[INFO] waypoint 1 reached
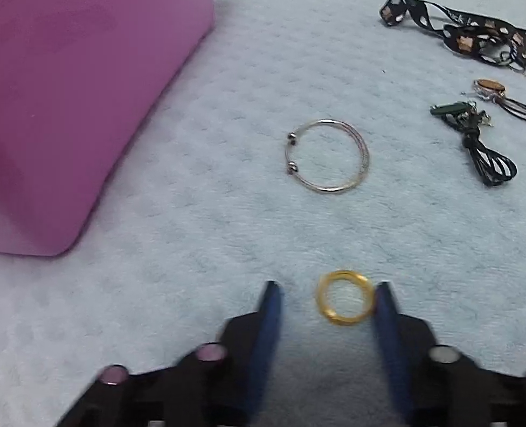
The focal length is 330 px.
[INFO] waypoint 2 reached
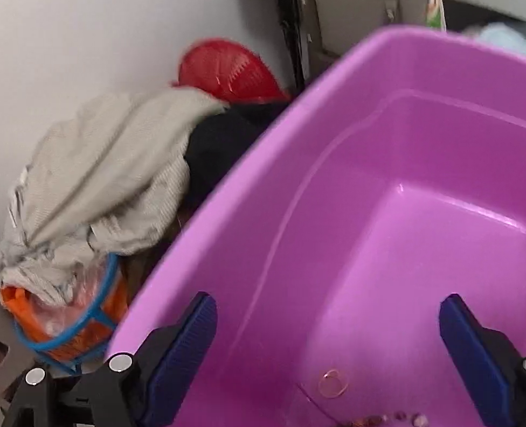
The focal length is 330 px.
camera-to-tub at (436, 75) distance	25.7 cm
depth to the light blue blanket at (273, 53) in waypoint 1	24.9 cm
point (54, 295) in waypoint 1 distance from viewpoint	13.8 cm
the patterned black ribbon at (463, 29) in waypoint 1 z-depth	21.5 cm
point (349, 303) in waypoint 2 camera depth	28.7 cm
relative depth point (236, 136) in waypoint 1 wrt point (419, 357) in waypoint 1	11.1 cm
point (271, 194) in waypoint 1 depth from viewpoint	15.4 cm
